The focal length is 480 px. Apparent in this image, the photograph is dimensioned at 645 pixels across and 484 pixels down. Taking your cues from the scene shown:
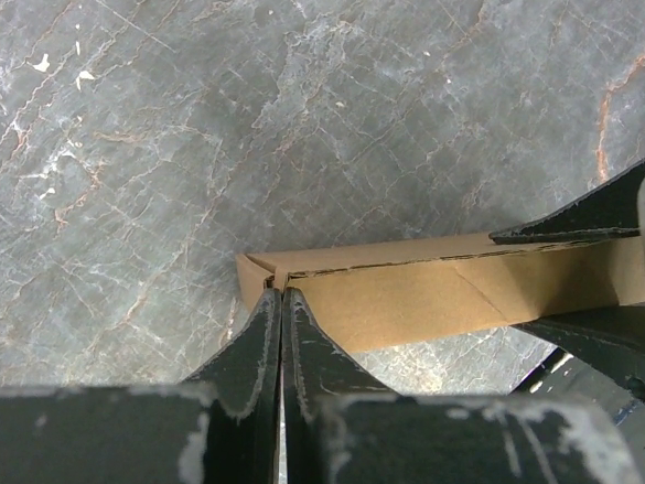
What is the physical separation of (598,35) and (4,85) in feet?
1.333

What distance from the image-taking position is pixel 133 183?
0.278 m

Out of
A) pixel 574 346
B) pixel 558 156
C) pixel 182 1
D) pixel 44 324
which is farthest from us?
pixel 558 156

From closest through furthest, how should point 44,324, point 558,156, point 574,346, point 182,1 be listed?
point 574,346
point 44,324
point 182,1
point 558,156

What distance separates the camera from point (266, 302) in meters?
0.129

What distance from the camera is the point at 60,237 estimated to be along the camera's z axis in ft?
0.875

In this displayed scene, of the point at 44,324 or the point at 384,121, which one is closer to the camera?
the point at 44,324

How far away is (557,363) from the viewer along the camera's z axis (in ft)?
1.124

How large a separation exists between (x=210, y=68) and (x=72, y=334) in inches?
7.11

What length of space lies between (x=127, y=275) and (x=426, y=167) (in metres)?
0.204

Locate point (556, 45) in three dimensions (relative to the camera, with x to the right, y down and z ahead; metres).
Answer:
(0.168, -0.142, 0.355)

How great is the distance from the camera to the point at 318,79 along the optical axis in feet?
1.016

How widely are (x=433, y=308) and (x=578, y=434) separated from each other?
14.4cm

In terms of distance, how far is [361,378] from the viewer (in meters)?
0.082

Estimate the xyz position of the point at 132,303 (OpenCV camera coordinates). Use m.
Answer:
(-0.113, 0.037, 0.275)

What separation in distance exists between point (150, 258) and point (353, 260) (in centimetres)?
14.6

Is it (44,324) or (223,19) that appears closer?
(44,324)

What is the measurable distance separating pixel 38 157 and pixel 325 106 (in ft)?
0.584

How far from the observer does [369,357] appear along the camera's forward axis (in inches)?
12.18

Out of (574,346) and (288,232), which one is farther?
(288,232)

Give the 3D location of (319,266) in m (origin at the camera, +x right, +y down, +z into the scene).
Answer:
(-0.002, 0.009, 0.176)

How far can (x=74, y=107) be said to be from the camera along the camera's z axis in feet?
0.892

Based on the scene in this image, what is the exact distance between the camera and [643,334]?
15.6cm
